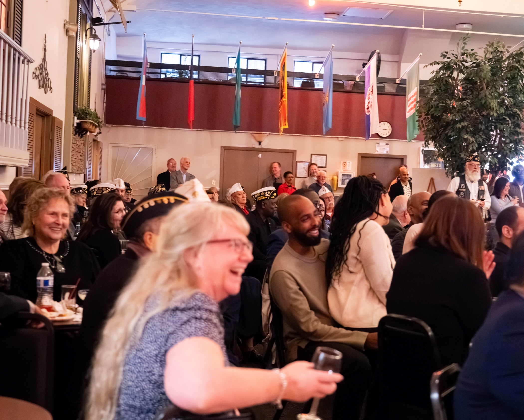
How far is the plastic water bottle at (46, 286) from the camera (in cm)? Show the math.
Edges: (46, 262), (47, 311)
True span ~ 26.4 cm
Apparent span = sqrt((47 - 46)**2 + (311 - 262)**2) = 49 px
Focal length ~ 550 px
Depth = focal length * true span / apparent span = 550 * 26.4 / 49 = 296.3 cm
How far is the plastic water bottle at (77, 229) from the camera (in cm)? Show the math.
Edges: (78, 221), (76, 237)
True span ~ 16.5 cm
Apparent span = sqrt((78 - 76)**2 + (237 - 221)**2) = 16 px
Depth = focal length * true span / apparent span = 550 * 16.5 / 16 = 567.2 cm
